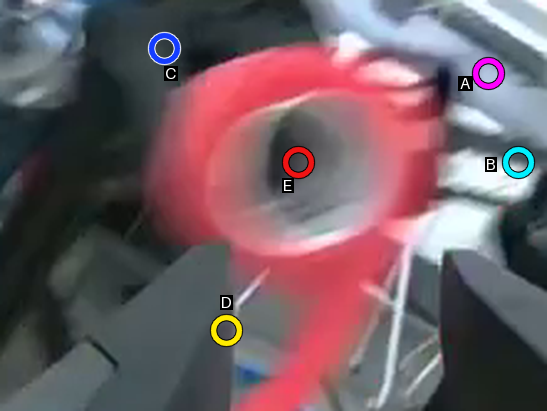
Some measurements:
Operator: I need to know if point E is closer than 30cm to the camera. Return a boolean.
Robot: True
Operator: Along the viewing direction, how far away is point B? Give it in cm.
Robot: 50.1cm.
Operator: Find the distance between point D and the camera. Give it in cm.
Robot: 9.2cm.
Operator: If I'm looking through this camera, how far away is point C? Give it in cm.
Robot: 24.2cm.
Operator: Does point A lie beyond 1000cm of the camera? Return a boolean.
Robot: False
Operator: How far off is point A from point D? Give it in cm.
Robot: 514.4cm.
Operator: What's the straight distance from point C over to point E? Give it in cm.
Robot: 10.3cm.
